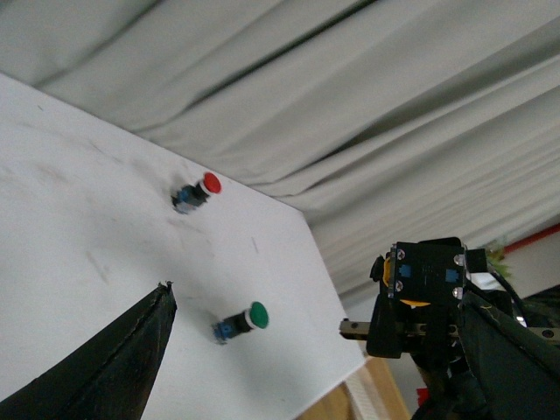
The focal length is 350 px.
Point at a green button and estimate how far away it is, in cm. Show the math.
Position in the image: (259, 315)
Edge pixels: (259, 302), (259, 327)
Apparent span = 327 - 302 = 25 px
Actual span ≈ 3.5 cm
Distance = focal length · actual span / apparent span = 350 · 3.5 / 25 = 49.0 cm
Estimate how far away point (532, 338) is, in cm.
7.9
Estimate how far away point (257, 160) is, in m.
0.721
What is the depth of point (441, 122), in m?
0.775
